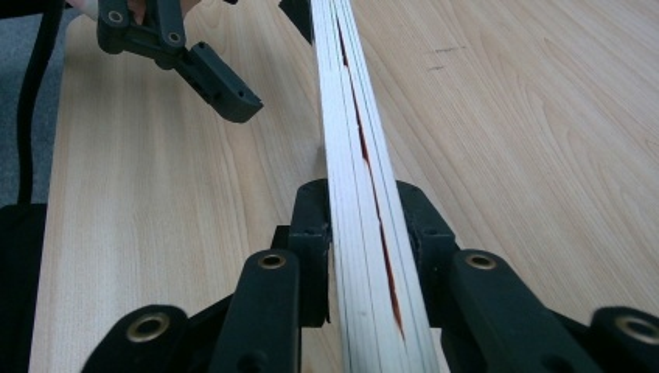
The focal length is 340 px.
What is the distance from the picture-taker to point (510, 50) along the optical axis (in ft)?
0.989

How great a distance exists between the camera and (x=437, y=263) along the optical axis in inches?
3.07

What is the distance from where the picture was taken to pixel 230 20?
0.314 metres

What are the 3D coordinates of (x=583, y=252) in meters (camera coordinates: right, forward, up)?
(0.154, 0.202, -0.040)

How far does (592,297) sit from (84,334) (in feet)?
0.900

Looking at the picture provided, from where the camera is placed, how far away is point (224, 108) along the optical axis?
0.541ft

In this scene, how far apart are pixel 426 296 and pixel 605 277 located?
18.2 cm

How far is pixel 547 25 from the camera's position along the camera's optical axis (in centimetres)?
32.2

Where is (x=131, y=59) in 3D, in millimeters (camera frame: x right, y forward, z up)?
(-166, 282, 107)

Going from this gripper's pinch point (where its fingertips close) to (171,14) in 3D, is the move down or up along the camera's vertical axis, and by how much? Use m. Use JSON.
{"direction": "up", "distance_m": 0.087}

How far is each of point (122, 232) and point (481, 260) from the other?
203 millimetres

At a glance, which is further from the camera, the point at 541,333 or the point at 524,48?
the point at 524,48

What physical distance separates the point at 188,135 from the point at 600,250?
0.277 metres

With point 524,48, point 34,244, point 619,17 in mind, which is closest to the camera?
point 34,244

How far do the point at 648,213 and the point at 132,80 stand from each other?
0.382m

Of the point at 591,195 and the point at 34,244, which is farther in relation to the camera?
the point at 34,244

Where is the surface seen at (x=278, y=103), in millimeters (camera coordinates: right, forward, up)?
(-38, 260, 64)

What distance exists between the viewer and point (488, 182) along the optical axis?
0.744 ft

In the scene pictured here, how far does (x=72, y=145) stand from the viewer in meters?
0.234

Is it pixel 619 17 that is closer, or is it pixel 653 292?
pixel 653 292

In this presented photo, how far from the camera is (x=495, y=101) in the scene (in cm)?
26.7

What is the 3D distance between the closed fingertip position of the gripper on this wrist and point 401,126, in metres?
0.154

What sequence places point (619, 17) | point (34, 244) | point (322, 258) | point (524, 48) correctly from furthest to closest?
point (619, 17) → point (524, 48) → point (34, 244) → point (322, 258)

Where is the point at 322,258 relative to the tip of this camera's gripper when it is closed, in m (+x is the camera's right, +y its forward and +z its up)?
(-0.010, -0.034, -0.010)

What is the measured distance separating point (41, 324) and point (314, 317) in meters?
0.178

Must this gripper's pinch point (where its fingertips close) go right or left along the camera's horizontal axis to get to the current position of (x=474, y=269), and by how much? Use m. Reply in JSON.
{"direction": "right", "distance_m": 0.021}

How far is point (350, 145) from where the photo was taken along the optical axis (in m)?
0.097
